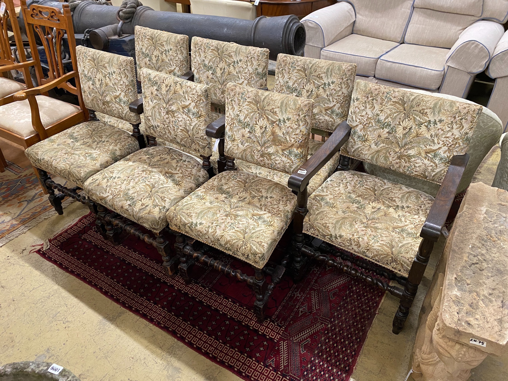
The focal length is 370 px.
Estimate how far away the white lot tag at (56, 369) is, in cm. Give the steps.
Endpoints: (47, 371), (63, 368)
True span ≈ 4.2 cm
Span in pixels = √((63 - 47)² + (371 - 368)²) = 16 px
Depth = focal length · true span / span in pixels = 370 · 4.2 / 16 = 97.1 cm
